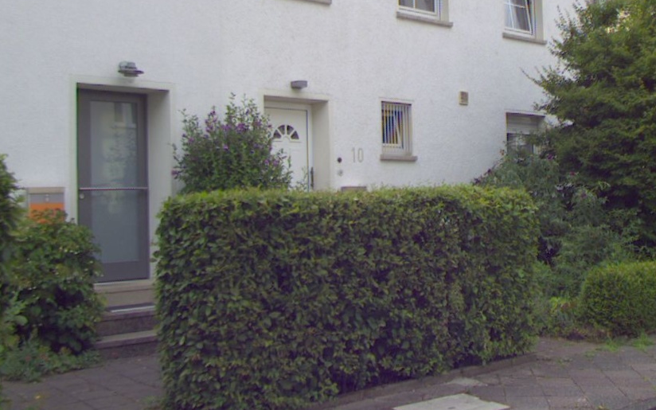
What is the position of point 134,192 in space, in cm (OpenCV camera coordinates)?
(-227, -15, 938)

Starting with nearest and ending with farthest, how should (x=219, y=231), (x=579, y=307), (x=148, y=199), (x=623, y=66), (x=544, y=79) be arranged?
(x=219, y=231)
(x=579, y=307)
(x=148, y=199)
(x=623, y=66)
(x=544, y=79)

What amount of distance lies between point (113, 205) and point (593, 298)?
545 centimetres

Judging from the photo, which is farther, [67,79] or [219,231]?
[67,79]

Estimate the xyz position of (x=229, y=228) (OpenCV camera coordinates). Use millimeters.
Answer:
(-645, 146, 5286)

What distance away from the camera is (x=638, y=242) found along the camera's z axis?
33.7 feet

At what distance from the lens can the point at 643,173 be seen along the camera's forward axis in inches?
400

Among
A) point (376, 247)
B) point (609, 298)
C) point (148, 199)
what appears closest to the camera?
point (376, 247)

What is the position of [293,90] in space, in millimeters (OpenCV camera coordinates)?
(-448, -1462, 10422)

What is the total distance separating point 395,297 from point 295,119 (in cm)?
410

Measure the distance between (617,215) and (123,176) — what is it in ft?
21.1

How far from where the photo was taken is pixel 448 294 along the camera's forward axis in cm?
669

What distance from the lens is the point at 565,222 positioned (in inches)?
409

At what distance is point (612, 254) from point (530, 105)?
4396mm

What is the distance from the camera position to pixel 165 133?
366 inches

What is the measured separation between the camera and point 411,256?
6.24 m

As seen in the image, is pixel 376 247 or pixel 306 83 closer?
pixel 376 247

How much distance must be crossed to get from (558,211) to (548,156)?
88 centimetres

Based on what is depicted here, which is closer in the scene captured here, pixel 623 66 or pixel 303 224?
pixel 303 224

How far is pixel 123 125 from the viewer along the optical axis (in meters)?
9.33

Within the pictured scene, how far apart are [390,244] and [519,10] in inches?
352

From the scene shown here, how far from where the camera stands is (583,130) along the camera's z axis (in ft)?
34.8

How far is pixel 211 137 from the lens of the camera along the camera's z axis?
9208 millimetres
